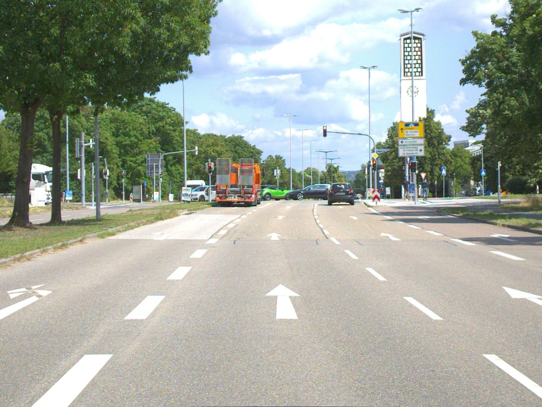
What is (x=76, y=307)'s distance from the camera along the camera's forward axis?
14.7 m

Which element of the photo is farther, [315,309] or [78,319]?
[315,309]

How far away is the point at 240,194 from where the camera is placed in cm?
7646

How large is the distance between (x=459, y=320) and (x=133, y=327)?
12.5ft

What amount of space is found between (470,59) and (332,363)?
168 ft

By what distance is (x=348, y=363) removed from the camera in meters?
9.88

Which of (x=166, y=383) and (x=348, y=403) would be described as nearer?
(x=348, y=403)

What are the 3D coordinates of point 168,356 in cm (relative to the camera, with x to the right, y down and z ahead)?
(-92, 136, 1040)

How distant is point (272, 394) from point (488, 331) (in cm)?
467

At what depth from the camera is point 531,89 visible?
56.2 m

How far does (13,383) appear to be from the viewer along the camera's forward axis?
29.5ft

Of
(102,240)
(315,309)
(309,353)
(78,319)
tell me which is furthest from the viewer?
(102,240)

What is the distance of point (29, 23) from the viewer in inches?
1352

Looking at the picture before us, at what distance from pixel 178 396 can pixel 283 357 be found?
208cm

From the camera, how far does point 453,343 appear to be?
37.4ft

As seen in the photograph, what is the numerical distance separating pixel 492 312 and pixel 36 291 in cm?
661

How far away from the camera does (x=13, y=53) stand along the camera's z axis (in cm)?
3392

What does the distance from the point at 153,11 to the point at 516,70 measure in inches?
969

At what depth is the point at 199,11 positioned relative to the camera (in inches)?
1593

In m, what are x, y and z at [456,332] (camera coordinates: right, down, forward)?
(1.96, 1.35, 12.25)

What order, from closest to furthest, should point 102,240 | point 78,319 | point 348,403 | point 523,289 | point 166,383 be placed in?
1. point 348,403
2. point 166,383
3. point 78,319
4. point 523,289
5. point 102,240

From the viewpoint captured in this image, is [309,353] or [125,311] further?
[125,311]

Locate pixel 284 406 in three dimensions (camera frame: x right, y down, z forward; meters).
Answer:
(0.09, 1.38, 7.97)
